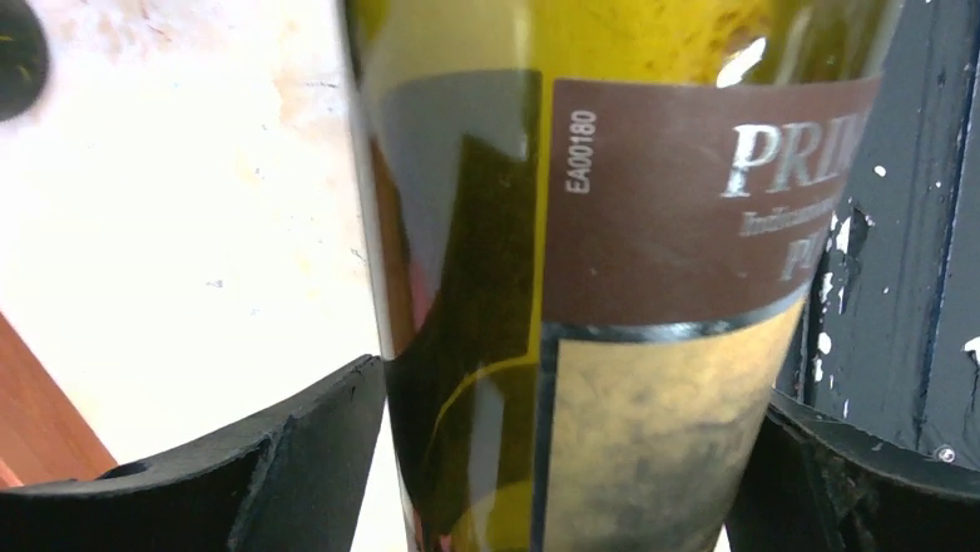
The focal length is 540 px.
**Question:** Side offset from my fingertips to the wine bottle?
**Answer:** 0.7 cm right

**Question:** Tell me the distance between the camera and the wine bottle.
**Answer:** around 5.2 cm

